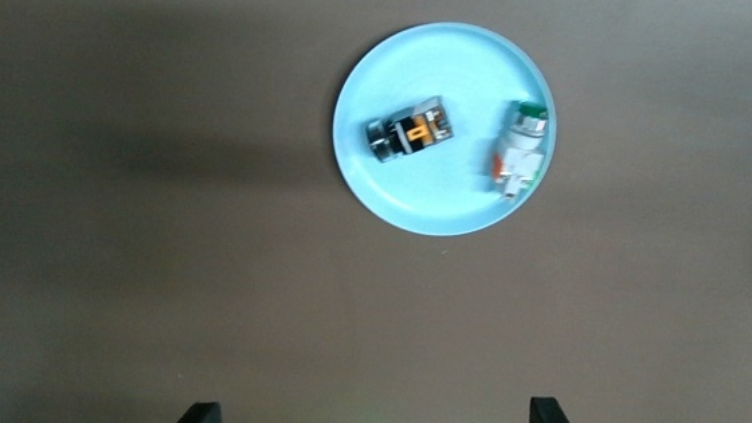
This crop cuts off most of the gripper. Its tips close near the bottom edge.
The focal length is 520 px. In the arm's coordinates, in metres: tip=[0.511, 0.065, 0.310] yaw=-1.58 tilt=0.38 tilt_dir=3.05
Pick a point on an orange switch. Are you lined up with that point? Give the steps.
Orange switch: at (414, 133)
Spot straight below the gripper: (410, 132)
Error right in the image ≈ 0.003 m
Error up in the image ≈ -0.001 m
Image right, in the arm's axes = (cos(yaw), sin(yaw)) = (cos(-1.58), sin(-1.58)) = (-0.009, -1.000)
Image up, in the arm's axes = (-sin(yaw), cos(yaw)) = (1.000, -0.009)
Move = error right × image right + error up × image up = 0.003 × (-0.009, -1.000) + (-0.001) × (1.000, -0.009) = (-0.001, -0.003) m
Target = tip + move = (0.511, 0.065) + (-0.001, -0.003) = (0.510, 0.062) m
Length of the move = √((-0.001)² + (-0.003)²) = 0.003 m
Lined up (within 0.02 m)? 0.003 < 0.02, so yes
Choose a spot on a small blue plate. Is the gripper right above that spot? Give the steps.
Small blue plate: at (422, 202)
Spot straight below the gripper: (410, 132)
Error right in the image ≈ 0.009 m
Error up in the image ≈ -0.077 m
Image right, in the arm's axes = (cos(yaw), sin(yaw)) = (cos(-1.58), sin(-1.58)) = (-0.009, -1.000)
Image up, in the arm's axes = (-sin(yaw), cos(yaw)) = (1.000, -0.009)
Move = error right × image right + error up × image up = 0.009 × (-0.009, -1.000) + (-0.077) × (1.000, -0.009) = (-0.077, -0.008) m
Target = tip + move = (0.511, 0.065) + (-0.077, -0.008) = (0.434, 0.057) m
Length of the move = √((-0.077)² + (-0.008)²) = 0.077 m
Lined up (within 0.02 m)? 0.077 ≥ 0.02, so no
